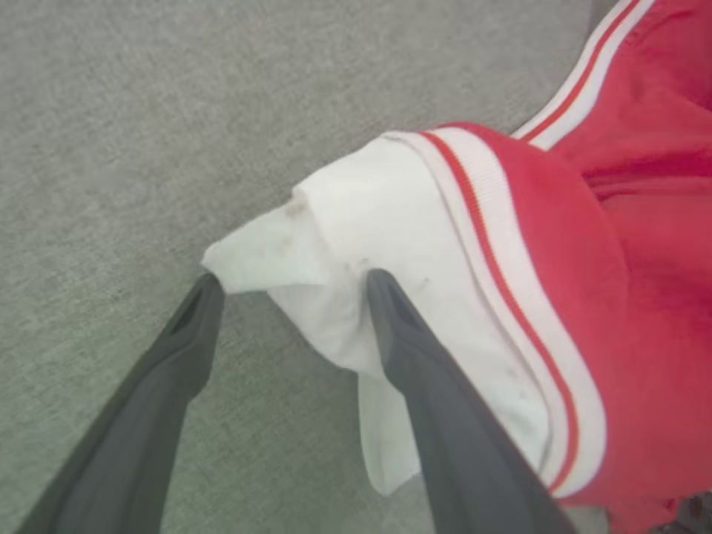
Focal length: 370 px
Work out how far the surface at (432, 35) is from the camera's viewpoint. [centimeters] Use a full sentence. The surface at (432, 35) sits 14.3 centimeters from the camera.
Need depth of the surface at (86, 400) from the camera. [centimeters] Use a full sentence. The depth of the surface at (86, 400) is 9.4 centimeters.
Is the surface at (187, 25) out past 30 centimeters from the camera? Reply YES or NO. NO
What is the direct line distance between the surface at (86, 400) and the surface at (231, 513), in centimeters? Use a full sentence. Taking depth into account, the surface at (86, 400) and the surface at (231, 513) are 5.4 centimeters apart.
